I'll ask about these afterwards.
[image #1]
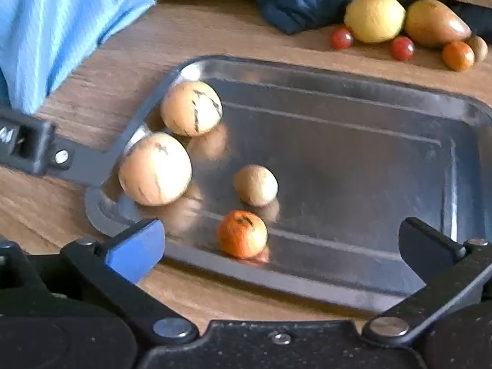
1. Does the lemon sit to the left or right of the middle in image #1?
Right.
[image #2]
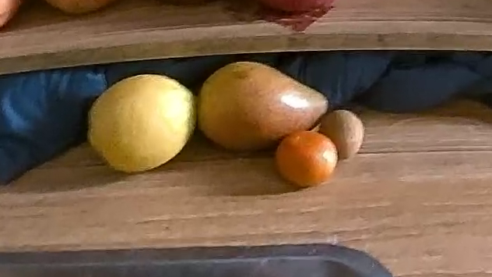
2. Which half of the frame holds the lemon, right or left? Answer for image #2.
Left.
